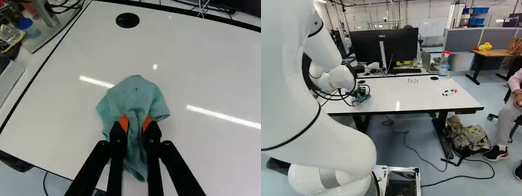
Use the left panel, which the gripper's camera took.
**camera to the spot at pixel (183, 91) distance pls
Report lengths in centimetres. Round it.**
It's about 26 cm away.

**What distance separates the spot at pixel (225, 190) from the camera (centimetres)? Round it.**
It's roughly 18 cm from the lens.

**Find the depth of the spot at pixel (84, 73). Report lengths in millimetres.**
I'd say 278 mm.

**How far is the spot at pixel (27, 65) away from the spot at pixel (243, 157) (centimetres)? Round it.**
My estimate is 68 cm.

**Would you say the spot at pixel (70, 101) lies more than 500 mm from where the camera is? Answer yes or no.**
No.

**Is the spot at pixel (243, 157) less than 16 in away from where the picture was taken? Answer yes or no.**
Yes.

